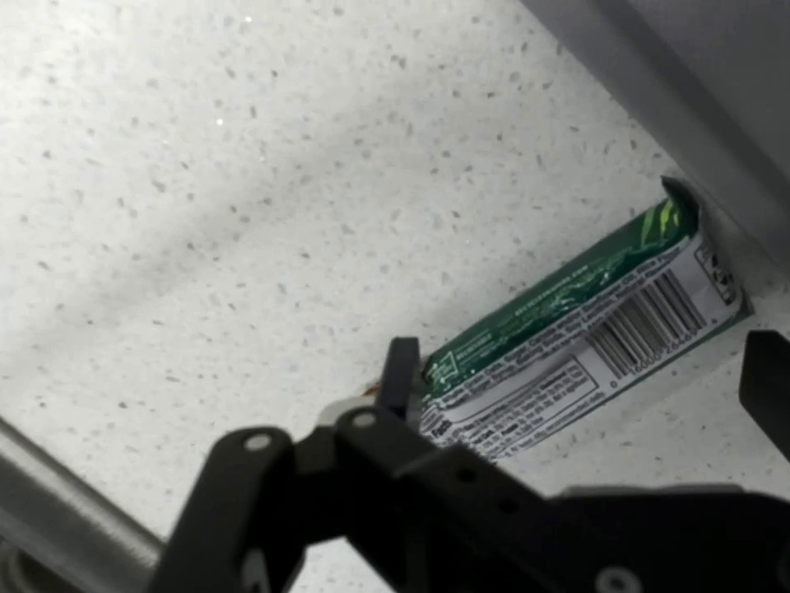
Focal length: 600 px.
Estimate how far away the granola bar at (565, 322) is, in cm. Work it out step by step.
Physical size ~ 4.4 cm
Opposite edges: (538, 282), (614, 397)
Apparent size = sqrt((614 - 538)**2 + (397 - 282)**2) = 138 px
Depth = focal length * physical size / apparent size = 600 * 4.4 / 138 = 19.1 cm
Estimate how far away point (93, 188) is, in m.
0.178
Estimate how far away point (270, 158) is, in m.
0.176
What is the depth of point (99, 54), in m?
0.163
